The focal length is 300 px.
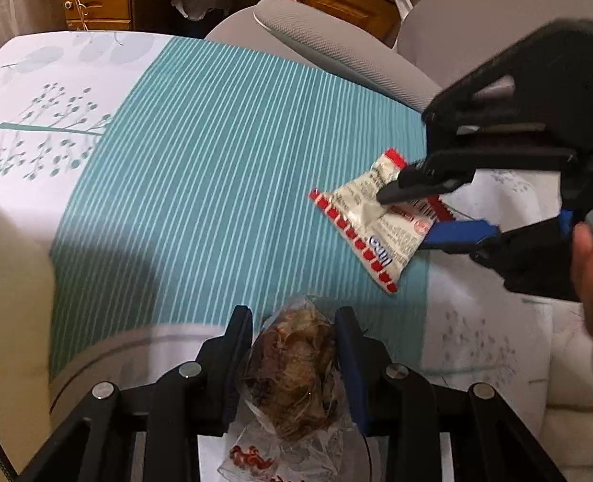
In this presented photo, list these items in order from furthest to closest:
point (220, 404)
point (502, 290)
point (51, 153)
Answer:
point (502, 290) → point (51, 153) → point (220, 404)

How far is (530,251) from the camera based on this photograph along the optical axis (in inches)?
4.29

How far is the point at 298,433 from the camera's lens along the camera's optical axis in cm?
8.7

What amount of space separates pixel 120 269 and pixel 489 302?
26.0cm

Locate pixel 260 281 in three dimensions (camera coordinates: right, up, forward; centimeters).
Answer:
(-1.9, -2.1, 15.2)

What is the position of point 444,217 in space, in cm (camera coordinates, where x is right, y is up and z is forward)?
(9.6, 1.5, 17.5)

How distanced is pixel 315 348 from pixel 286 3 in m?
0.27

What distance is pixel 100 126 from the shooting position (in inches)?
5.82

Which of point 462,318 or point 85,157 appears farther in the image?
point 462,318

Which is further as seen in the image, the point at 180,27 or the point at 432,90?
the point at 180,27

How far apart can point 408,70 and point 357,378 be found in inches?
10.91

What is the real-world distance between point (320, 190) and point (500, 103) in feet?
0.39

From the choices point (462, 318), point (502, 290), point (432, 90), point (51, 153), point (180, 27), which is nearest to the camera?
point (51, 153)

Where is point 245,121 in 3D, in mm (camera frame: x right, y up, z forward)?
(-33, 77, 178)

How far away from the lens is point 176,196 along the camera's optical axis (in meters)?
0.15

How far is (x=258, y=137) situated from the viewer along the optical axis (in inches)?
6.99

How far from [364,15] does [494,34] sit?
51.0 cm

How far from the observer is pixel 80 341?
0.11 metres

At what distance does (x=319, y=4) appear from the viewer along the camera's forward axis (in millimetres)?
645

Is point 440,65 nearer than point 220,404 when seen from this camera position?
No

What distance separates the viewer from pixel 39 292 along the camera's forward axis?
0.10 meters

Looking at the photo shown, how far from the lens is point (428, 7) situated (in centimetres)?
44.6

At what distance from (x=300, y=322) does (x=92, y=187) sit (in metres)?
0.14
